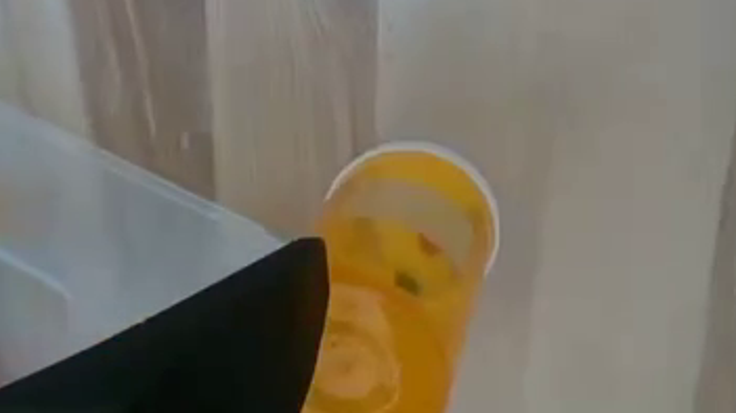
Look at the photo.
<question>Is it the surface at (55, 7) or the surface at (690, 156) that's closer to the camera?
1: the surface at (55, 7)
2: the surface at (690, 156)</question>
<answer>2</answer>
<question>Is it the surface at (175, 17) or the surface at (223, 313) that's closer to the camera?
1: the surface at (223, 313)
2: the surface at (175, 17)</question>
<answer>1</answer>
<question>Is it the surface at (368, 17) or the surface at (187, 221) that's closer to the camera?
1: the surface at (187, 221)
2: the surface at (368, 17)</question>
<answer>2</answer>
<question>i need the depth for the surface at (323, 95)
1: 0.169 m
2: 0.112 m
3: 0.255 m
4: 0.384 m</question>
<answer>1</answer>
